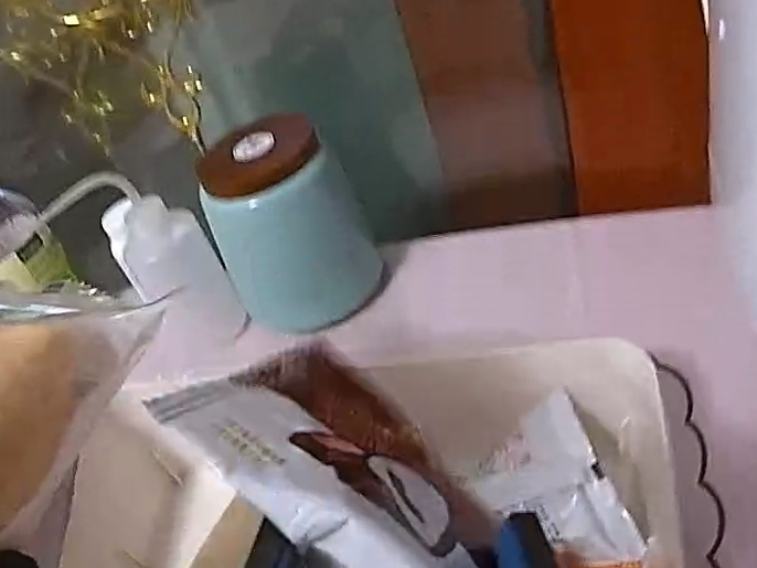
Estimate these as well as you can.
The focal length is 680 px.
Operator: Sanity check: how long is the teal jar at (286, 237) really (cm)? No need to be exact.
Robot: 16 cm.
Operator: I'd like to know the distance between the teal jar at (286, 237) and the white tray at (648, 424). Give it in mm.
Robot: 262 mm.
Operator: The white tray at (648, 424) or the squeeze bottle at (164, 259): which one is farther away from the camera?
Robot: The squeeze bottle.
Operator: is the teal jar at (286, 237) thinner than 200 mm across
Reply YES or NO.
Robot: YES.
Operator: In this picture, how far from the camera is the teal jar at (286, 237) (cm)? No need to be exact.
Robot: 44 cm.
